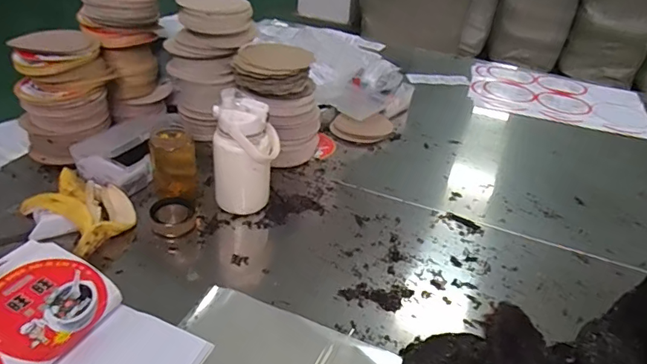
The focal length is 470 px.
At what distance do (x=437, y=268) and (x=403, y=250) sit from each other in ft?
0.218

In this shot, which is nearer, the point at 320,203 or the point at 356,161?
the point at 320,203

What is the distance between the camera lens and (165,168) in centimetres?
83.0

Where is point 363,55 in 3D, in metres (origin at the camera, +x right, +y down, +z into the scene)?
(0.121, -0.387, 1.455)

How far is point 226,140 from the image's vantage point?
2.592ft

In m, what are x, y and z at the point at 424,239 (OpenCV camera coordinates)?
(0.183, 0.106, 0.855)

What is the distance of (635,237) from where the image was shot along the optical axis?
36.60 inches

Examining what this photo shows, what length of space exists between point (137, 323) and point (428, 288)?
443 millimetres

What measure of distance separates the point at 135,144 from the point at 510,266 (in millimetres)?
706

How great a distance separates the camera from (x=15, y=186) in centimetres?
86.7

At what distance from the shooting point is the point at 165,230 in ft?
2.595

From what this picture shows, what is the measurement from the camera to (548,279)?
0.808m

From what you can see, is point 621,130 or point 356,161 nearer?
point 356,161

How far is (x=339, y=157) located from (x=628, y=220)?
0.613 m

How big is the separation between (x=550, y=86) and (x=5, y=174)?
59.89 inches

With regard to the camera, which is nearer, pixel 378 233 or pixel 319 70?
pixel 378 233

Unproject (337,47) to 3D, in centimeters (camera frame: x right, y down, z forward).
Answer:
(4.1, -40.8, 144.3)

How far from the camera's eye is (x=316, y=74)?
141.3 centimetres

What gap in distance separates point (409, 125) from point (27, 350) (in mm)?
989

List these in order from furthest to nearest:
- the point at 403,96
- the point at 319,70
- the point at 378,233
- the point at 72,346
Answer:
1. the point at 319,70
2. the point at 403,96
3. the point at 378,233
4. the point at 72,346

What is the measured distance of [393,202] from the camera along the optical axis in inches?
37.25

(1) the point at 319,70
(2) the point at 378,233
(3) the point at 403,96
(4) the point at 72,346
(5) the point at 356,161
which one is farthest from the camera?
(1) the point at 319,70

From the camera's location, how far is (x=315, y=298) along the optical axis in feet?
2.342
